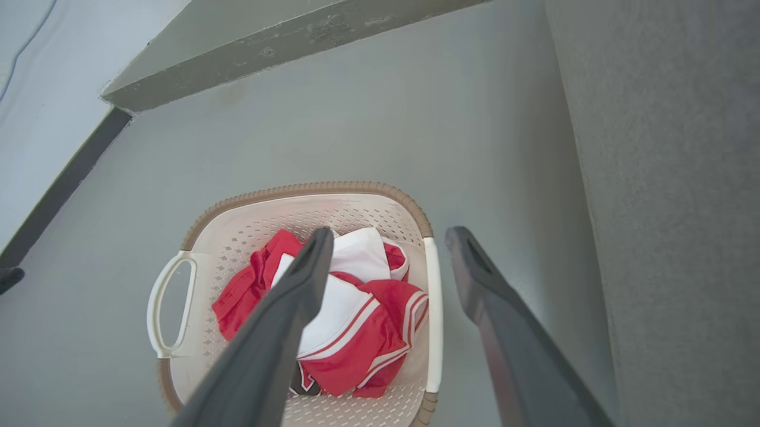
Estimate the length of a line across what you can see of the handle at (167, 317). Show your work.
Real size: about 10.8 cm
Opposite edges: (159, 358), (180, 251)
Size in the image = sqrt((180 - 159)^2 + (358 - 251)^2) = 109 px
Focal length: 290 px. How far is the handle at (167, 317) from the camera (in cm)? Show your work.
Distance from the camera = focal length * real size / size in the image = 290 * 10.8 / 109 = 28.7 cm
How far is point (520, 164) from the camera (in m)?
0.361
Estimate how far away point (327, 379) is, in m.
0.303
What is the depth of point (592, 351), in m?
0.278
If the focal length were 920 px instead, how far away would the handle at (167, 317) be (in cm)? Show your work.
Distance from the camera = focal length * real size / size in the image = 920 * 10.8 / 109 = 91.2 cm
